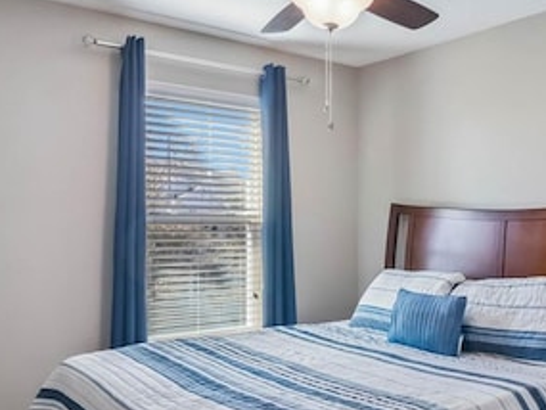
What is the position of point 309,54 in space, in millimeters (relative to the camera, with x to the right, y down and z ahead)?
(260, -1012, 4268)

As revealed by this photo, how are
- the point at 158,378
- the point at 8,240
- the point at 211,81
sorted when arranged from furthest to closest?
the point at 211,81 → the point at 8,240 → the point at 158,378

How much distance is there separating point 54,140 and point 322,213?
1.83 meters

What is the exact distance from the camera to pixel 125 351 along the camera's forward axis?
2711mm

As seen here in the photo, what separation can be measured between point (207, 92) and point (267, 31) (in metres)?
1.06

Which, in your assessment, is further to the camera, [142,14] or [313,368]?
[142,14]

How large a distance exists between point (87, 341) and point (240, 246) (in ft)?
3.73

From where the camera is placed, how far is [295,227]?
13.7 feet

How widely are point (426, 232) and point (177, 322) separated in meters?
1.65

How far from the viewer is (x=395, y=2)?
245 cm

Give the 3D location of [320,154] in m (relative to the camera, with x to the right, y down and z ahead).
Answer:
(0.35, -0.34, 4.31)

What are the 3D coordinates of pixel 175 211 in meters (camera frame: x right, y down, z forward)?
(-0.58, 0.05, 3.71)

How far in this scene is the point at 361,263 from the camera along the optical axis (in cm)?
442

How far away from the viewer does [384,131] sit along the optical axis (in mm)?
4285

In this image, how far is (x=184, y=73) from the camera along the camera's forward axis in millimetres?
3811

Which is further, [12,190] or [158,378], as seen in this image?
[12,190]

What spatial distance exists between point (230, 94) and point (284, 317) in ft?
4.78

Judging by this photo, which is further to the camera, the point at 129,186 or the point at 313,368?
the point at 129,186

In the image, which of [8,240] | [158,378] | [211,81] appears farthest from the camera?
[211,81]

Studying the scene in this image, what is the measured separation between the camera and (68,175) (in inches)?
132

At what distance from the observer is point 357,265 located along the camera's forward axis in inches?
175

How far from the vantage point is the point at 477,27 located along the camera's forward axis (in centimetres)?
359

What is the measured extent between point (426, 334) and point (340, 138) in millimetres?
2014
